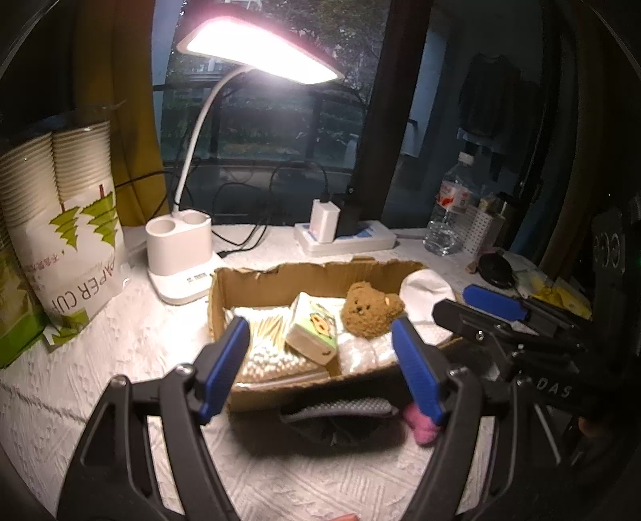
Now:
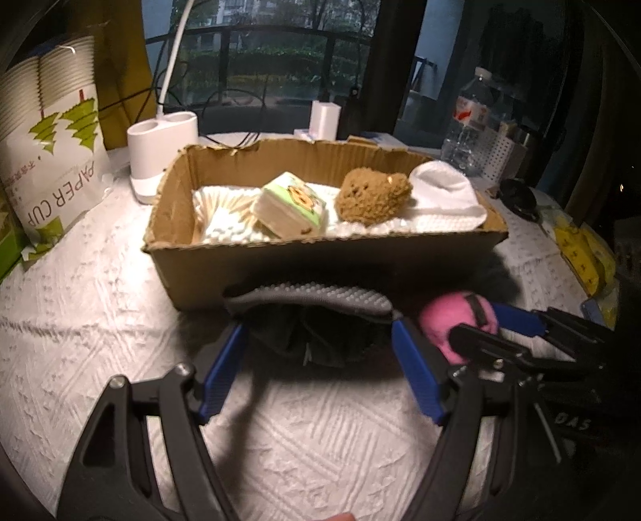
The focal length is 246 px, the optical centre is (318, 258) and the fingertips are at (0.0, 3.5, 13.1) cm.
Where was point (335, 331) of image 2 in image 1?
[353, 425]
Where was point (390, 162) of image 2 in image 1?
[385, 272]
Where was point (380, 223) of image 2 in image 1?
[379, 336]
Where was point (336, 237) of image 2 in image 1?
[357, 371]
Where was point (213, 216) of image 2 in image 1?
[252, 342]
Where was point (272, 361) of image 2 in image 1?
[308, 445]
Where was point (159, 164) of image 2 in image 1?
[179, 265]
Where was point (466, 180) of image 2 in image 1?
[447, 283]
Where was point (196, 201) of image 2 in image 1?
[228, 319]
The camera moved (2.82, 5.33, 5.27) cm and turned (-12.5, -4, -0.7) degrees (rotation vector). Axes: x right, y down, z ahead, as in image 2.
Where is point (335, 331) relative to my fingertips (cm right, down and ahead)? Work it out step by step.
In image 1: (353, 425)
Lens distortion: too large to triangulate
Estimated depth ≈ 12.5 cm
Right of the camera = (x - centre x) · depth / focal length = (335 - 318) · 12.5 / 246 = 0.9 cm
Down from the camera = (y - centre y) · depth / focal length = (331 - 258) · 12.5 / 246 = 3.7 cm
From the fingertips = (right, down, depth) - fingertips = (0.9, 3.7, 12.5) - (0.0, 3.5, 13.1) = (0.9, 0.2, -0.6) cm
Between the fingers? yes
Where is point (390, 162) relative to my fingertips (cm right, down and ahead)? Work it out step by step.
In image 1: (385, 272)
Lens distortion: too large to triangulate
Estimated depth ≈ 23.2 cm
Right of the camera ≈ 7.4 cm
Down from the camera ≈ -9.8 cm
From the fingertips = (right, down, depth) - fingertips = (7.4, -9.8, 23.2) - (0.0, 3.5, 13.1) = (7.4, -13.3, 10.1) cm
Between the fingers? no
